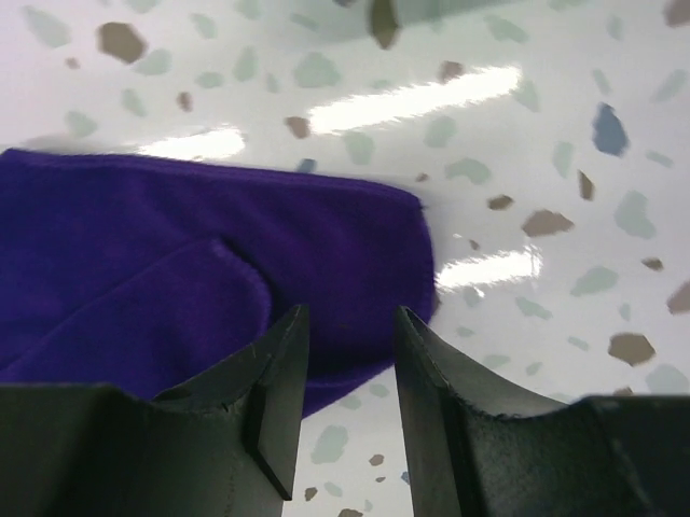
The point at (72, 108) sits 19.0 cm from the camera.
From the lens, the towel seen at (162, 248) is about 20.1 cm away.
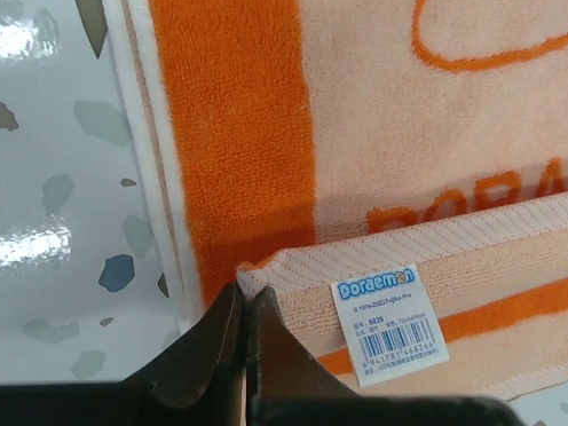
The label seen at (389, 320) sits 15.6 cm from the camera.
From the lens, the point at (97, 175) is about 15.2 cm away.
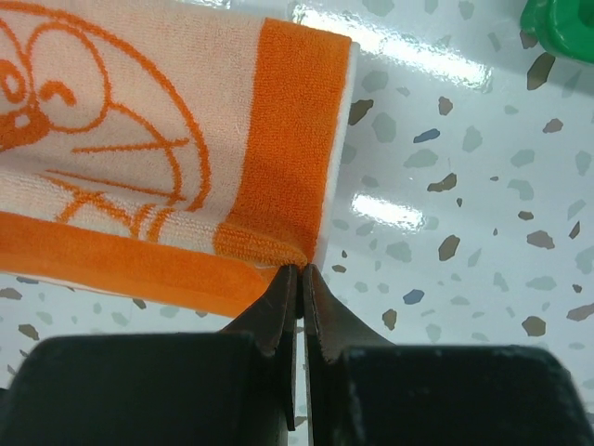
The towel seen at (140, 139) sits 19.3 cm from the camera.
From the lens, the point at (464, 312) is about 27.5 cm away.
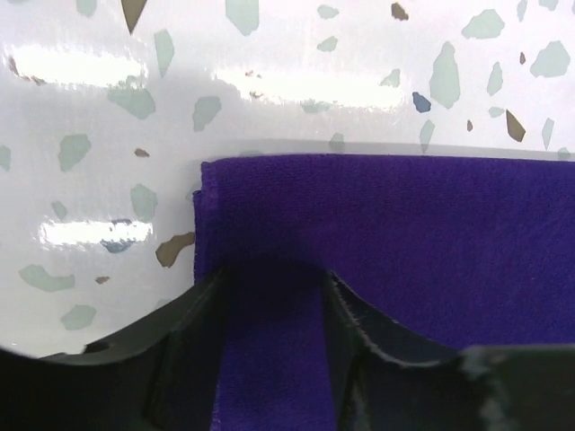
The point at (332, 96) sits 14.5 cm from the camera.
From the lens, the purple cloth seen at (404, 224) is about 15.5 cm away.
